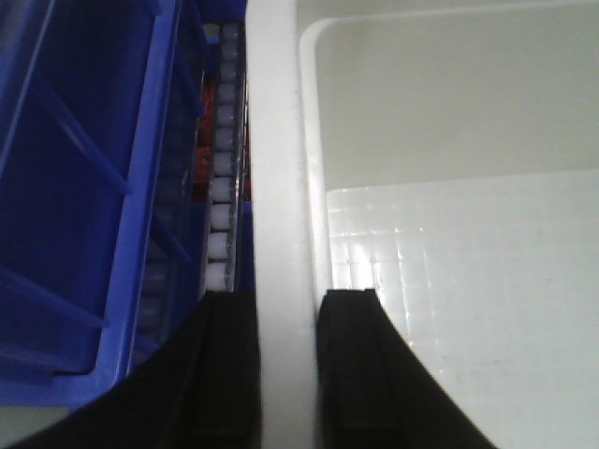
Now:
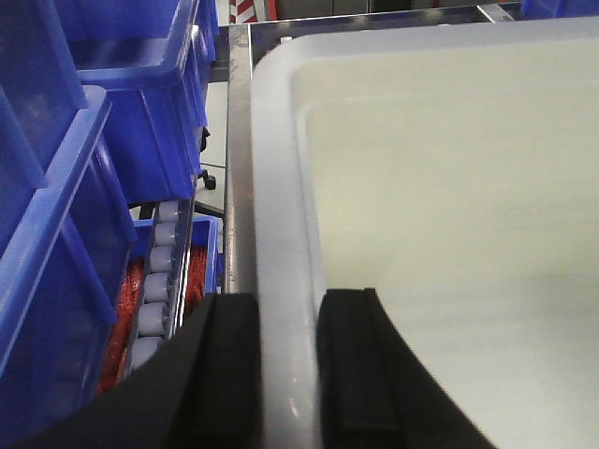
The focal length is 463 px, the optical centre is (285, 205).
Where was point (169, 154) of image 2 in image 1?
out of view
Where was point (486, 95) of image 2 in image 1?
out of view
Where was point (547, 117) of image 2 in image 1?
out of view
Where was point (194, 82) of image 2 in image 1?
out of view
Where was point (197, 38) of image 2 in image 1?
out of view
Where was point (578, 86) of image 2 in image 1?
out of view
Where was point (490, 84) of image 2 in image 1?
out of view
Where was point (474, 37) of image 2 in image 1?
out of view
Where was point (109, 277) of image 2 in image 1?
[197, 84]
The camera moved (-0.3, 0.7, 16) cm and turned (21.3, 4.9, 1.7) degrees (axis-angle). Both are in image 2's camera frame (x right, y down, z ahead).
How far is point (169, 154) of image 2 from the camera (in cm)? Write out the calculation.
Match in image 1: out of view, so can't triangulate
Depth ≈ 50.2 cm
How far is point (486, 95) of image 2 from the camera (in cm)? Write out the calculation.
Match in image 1: out of view, so can't triangulate
Depth ≈ 18.7 cm
